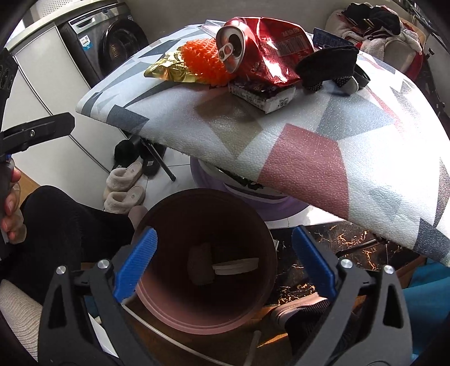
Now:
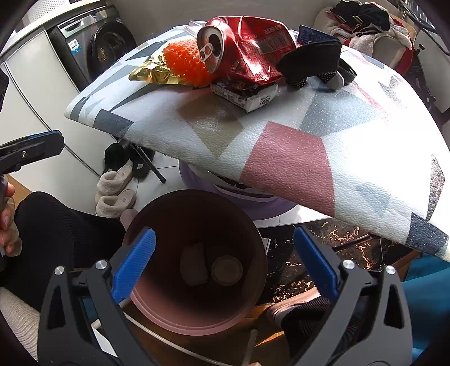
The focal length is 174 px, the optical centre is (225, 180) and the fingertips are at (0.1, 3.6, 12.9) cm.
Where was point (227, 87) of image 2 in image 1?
[246, 88]
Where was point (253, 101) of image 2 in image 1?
[272, 103]
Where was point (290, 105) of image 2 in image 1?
[307, 108]
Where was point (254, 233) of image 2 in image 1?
[265, 234]
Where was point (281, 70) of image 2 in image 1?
[299, 73]
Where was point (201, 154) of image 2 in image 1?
[219, 153]
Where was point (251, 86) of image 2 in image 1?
[269, 88]
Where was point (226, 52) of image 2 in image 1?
[247, 53]
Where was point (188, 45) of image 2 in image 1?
[206, 44]
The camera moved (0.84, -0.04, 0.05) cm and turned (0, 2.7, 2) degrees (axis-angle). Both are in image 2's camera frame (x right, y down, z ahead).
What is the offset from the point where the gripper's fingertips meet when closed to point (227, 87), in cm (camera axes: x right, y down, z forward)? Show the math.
Same point in image 1: (246, 88)
Lens distortion: too large to triangulate
Depth ≈ 16.7 cm
Right of the camera ≈ 0.3 cm
Down from the camera ≈ -10.0 cm
From the fingertips = (right, down, depth) - fingertips = (0.3, -10.0, 16.7) - (0.1, 3.6, 12.9) = (0.2, -13.6, 3.8) cm
Between the fingers? no
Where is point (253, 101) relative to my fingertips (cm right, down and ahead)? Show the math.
Same point in image 1: (272, 103)
Lens distortion: too large to triangulate
Depth ≈ 15.3 cm
Right of the camera ≈ 2.7 cm
Down from the camera ≈ -7.6 cm
From the fingertips = (right, down, depth) - fingertips = (2.7, -7.6, 15.3) - (0.1, 3.6, 12.9) = (2.6, -11.2, 2.4) cm
Between the fingers? no
